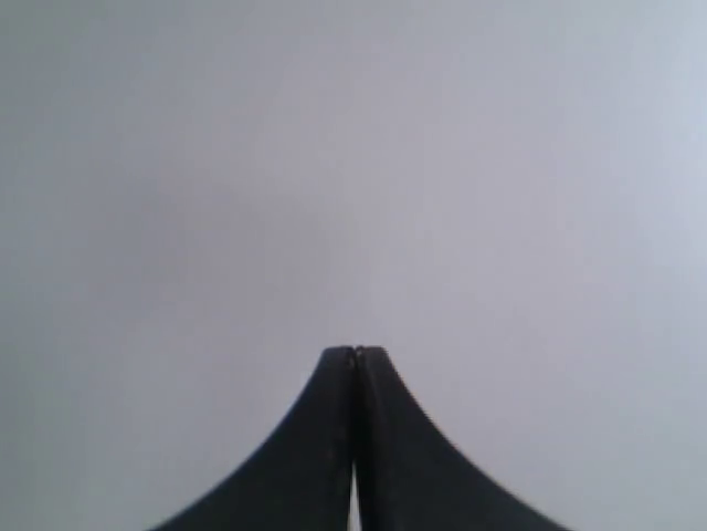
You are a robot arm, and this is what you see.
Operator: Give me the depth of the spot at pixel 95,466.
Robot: about 359 millimeters
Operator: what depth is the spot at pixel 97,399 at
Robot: about 361 millimeters
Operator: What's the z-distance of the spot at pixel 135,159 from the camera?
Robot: about 368 millimeters
